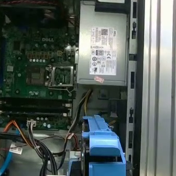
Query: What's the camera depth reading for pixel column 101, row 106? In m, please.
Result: 0.478 meters
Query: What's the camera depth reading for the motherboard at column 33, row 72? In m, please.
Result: 0.465 meters
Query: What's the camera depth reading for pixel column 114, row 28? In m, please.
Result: 0.338 meters
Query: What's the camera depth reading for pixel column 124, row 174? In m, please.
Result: 0.119 meters
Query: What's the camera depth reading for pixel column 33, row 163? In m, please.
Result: 0.458 meters
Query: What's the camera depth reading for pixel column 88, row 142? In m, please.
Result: 0.139 meters
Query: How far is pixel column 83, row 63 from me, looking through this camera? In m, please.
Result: 0.331 meters
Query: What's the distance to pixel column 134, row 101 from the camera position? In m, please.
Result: 0.322 meters
